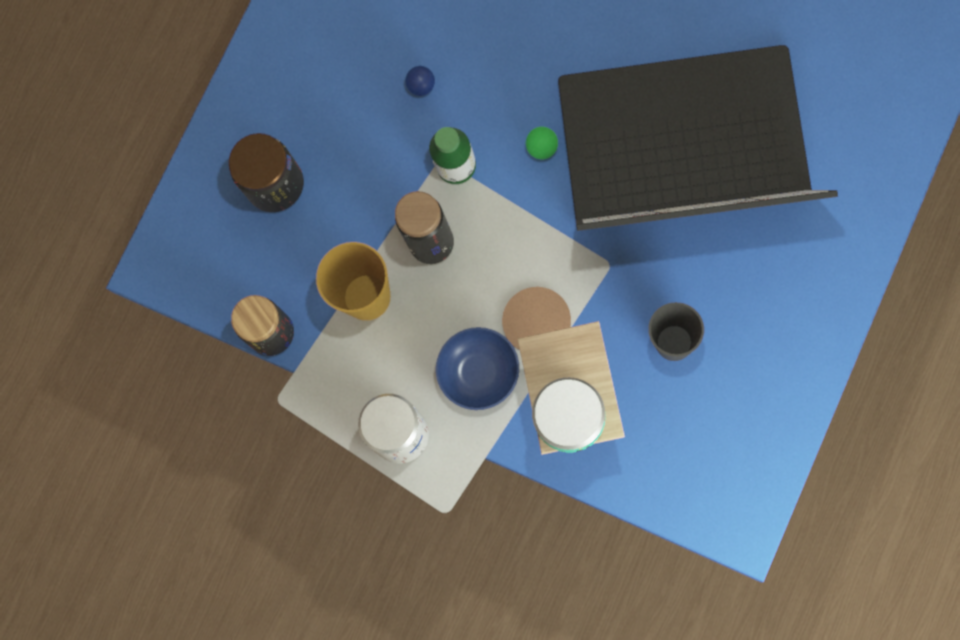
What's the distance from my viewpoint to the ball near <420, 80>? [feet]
6.6
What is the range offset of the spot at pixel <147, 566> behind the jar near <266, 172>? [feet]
2.4
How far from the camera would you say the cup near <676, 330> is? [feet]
6.4
